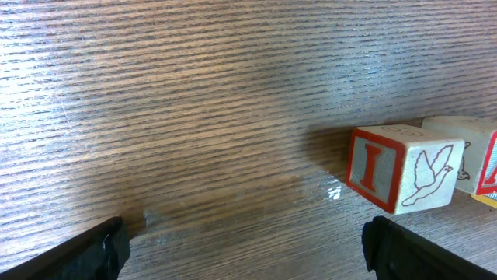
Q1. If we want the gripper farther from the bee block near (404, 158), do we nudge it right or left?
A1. Left.

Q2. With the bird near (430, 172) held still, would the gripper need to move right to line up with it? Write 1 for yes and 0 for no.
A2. 1

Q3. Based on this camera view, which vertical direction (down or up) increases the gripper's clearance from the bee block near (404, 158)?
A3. Down.

